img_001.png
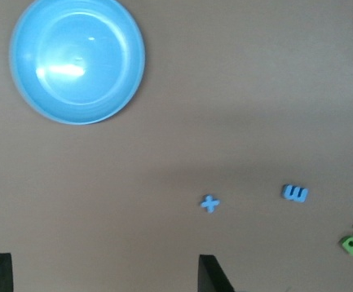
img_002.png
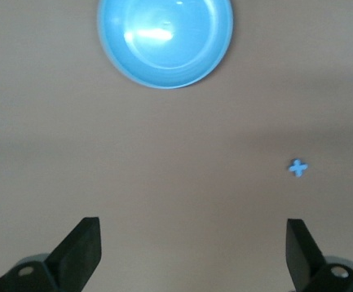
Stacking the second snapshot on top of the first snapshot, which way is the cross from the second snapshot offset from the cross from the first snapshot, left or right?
right
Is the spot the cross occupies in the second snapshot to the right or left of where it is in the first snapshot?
right
